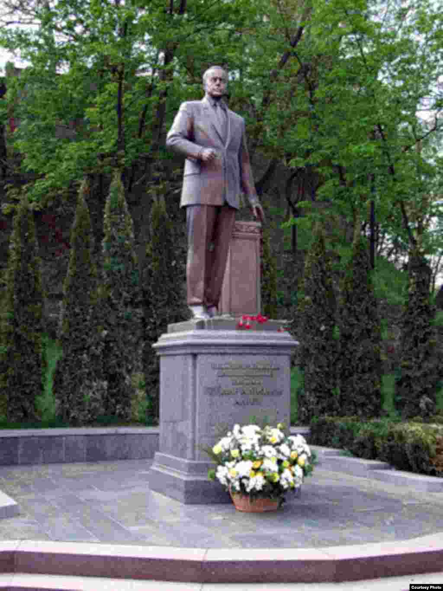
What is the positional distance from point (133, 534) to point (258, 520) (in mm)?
1336

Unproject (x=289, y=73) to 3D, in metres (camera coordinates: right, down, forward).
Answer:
(2.14, -6.95, 21.55)

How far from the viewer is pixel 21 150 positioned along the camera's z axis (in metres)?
21.1

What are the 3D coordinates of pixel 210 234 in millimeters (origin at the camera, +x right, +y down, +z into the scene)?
(-145, -768, 8711)

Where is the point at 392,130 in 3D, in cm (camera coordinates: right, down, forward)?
(464, -447, 1867)

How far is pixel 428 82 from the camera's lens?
18.7 metres

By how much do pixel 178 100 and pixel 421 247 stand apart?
27.8 ft

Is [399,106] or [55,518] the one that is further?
[399,106]

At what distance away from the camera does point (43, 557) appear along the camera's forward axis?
17.6 ft

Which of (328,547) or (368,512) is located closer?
(328,547)

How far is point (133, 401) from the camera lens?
14.7 meters

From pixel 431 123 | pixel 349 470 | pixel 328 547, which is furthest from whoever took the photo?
pixel 431 123

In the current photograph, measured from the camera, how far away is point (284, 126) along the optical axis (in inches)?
836

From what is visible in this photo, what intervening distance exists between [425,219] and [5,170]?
1562 cm

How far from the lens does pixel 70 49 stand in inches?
797

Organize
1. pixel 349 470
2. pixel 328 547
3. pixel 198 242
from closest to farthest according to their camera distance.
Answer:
1. pixel 328 547
2. pixel 198 242
3. pixel 349 470

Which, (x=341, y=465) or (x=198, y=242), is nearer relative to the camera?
(x=198, y=242)

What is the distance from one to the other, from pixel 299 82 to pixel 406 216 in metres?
5.62

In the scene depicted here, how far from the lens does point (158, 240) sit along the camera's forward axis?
51.6 feet

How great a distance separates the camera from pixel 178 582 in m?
5.17

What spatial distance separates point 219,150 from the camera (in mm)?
8750

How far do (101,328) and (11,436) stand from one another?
3.79 meters

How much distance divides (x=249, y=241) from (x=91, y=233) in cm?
712
